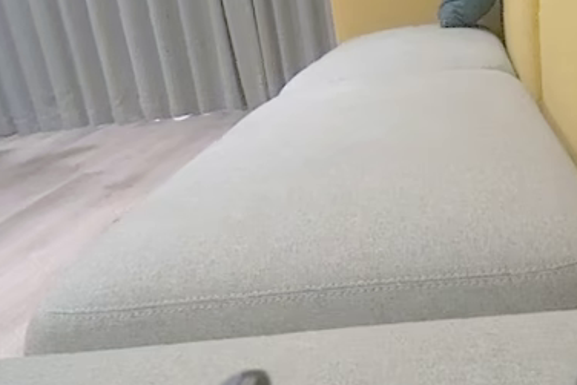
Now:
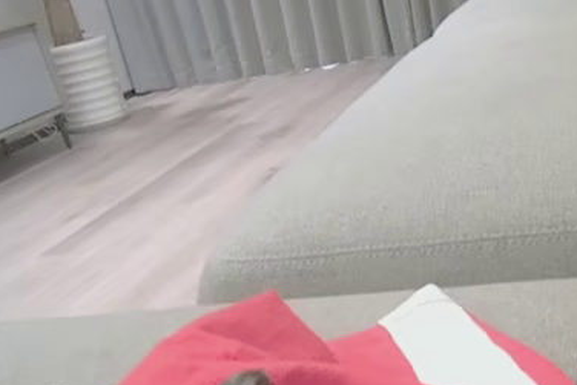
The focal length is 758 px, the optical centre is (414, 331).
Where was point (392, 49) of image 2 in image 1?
[244, 103]
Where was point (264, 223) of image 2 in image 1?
[93, 275]
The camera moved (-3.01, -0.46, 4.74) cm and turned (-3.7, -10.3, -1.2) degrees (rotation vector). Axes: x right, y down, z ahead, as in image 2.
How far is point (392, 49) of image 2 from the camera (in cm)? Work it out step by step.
In image 1: (244, 103)
Lens distortion: small
Without the rotation = (244, 103) rotated by (3.7, 10.3, 1.2) degrees = (386, 52)
Shift in x = 386 − 392 = -6 px, too small to triangulate
Depth by eye ≈ 370.9 cm
